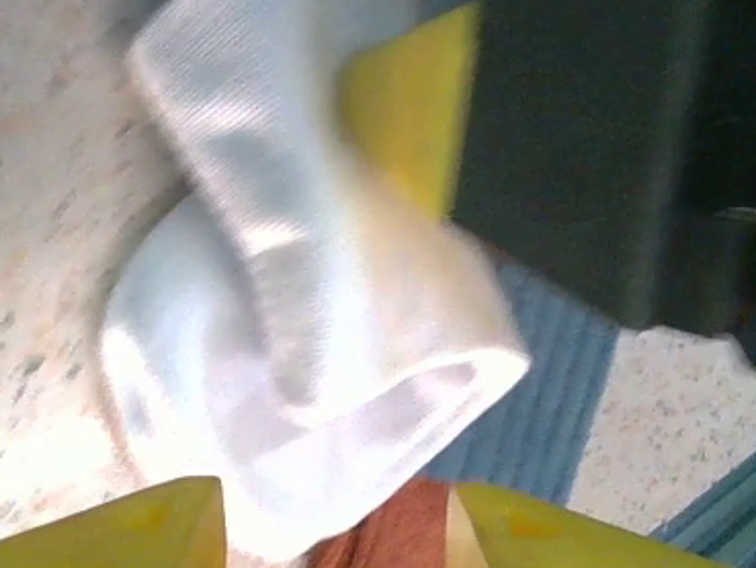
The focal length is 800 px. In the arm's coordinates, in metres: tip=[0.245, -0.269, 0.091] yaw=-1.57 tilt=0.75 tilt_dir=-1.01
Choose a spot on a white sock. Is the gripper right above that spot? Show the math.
White sock: at (283, 294)
Going straight down, the gripper lands at: (86, 371)
Error right in the image ≈ 0.028 m
Error up in the image ≈ 0.016 m
Image right, in the arm's axes = (cos(yaw), sin(yaw)) = (cos(-1.57), sin(-1.57)) = (0.001, -1.000)
Image up, in the arm's axes = (-sin(yaw), cos(yaw)) = (1.000, 0.001)
Move = error right * image right + error up * image up = 0.028 * (0.001, -1.000) + 0.016 * (1.000, 0.001) = (0.016, -0.028) m
Goal = tip + move = (0.245, -0.269) + (0.016, -0.028) = (0.261, -0.297) m
Distance to move = sqrt(0.016^2 + (-0.028)^2) = 0.032 m
Lined up (within 0.02 m)? 0.032 >= 0.02, so no
